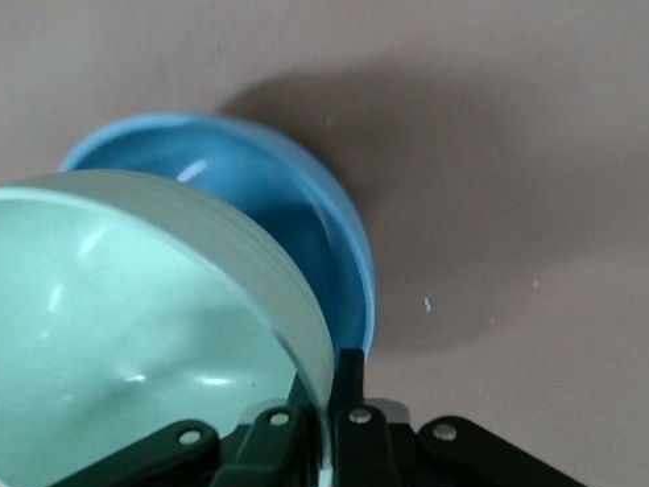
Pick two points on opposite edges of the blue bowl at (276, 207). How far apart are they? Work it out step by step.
Real size ≈ 11.7 cm
Opposite edges: (124, 120), (373, 286)
Size in pixels = √((373 − 124)² + (286 − 120)²) = 299 px
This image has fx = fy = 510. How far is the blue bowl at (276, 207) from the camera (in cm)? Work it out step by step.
Depth = focal length × real size / size in pixels = 510 × 11.7 / 299 = 20.0 cm
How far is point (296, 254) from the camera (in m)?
0.219
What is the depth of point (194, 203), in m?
0.125
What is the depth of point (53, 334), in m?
0.166
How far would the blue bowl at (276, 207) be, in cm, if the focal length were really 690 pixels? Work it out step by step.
Depth = focal length × real size / size in pixels = 690 × 11.7 / 299 = 27.0 cm
